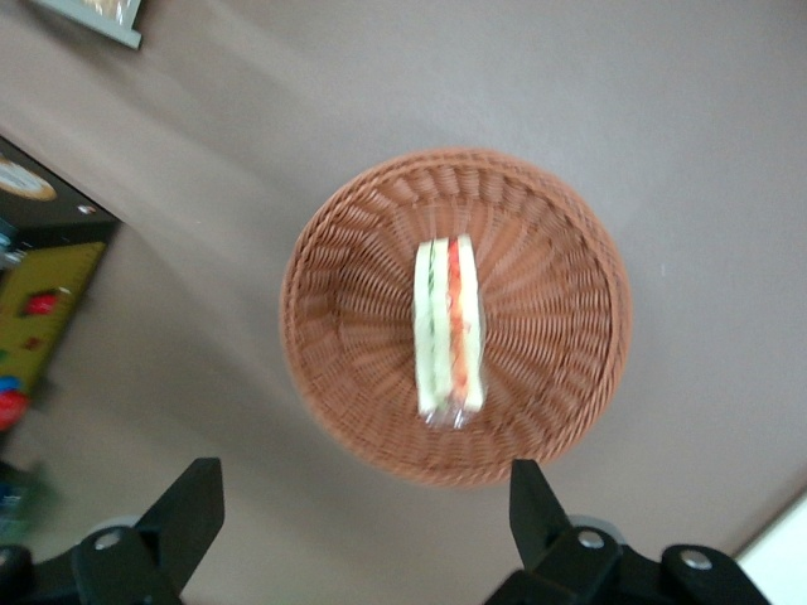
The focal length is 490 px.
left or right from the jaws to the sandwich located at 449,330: right
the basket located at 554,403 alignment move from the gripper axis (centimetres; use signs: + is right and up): 14.6, -7.8
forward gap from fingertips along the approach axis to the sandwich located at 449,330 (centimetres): 20.9
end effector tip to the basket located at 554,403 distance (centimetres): 31.4
